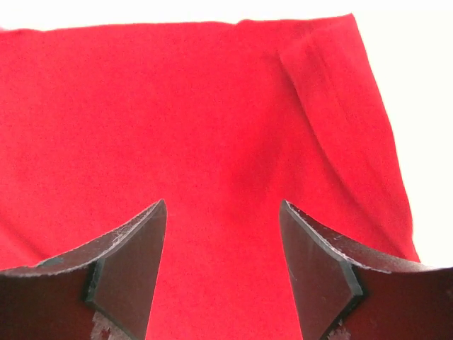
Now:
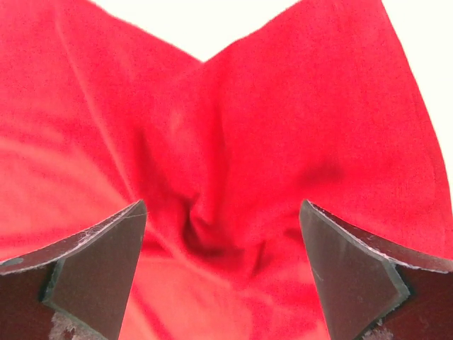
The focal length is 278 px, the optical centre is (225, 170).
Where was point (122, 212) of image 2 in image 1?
on the gripper
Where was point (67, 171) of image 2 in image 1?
hidden
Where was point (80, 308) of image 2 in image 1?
on the gripper
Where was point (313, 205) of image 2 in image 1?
on the gripper
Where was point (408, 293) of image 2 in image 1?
on the gripper
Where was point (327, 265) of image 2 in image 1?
on the gripper
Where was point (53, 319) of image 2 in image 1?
on the gripper
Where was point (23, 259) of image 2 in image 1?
on the gripper
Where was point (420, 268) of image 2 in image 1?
on the gripper
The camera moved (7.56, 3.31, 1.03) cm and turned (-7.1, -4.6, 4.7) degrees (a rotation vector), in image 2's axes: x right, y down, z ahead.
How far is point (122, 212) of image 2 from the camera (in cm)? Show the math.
In image 1: it moves with the camera, so can't triangulate
Depth ≈ 12.7 cm
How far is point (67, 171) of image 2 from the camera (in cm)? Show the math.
In image 1: hidden, so can't triangulate
Depth ≈ 22.8 cm
